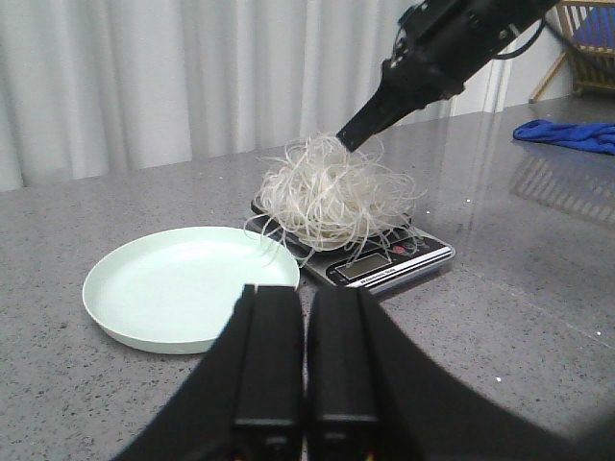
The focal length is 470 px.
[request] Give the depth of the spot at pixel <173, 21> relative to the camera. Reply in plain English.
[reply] The depth is 27.2 inches.
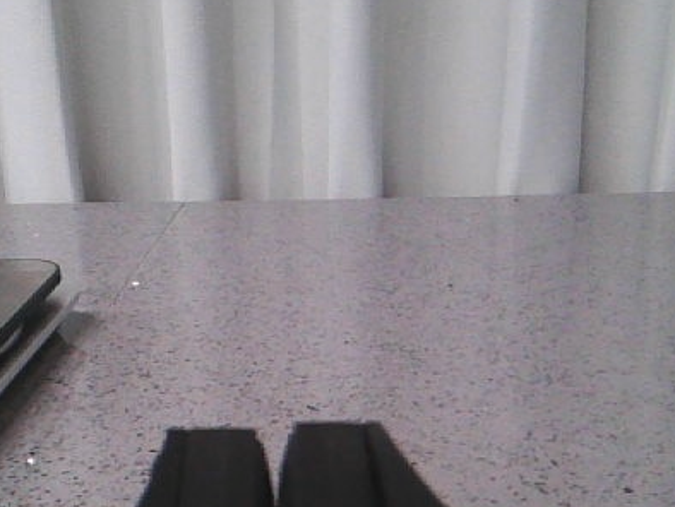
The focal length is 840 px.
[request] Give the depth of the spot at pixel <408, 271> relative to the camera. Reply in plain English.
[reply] The depth is 21.8 inches.
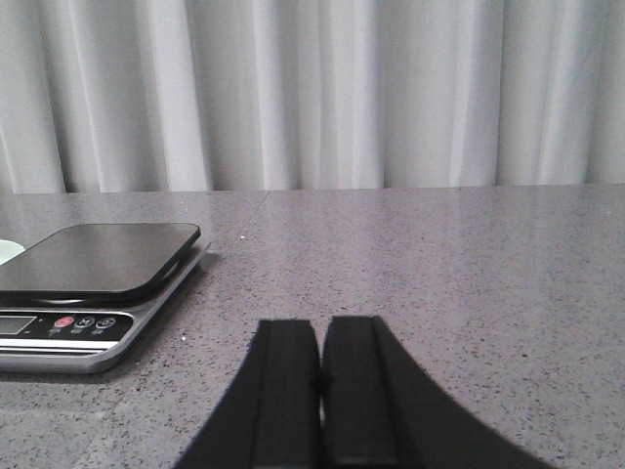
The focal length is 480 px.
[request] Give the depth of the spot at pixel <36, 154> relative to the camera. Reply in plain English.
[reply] The depth is 30.1 inches.
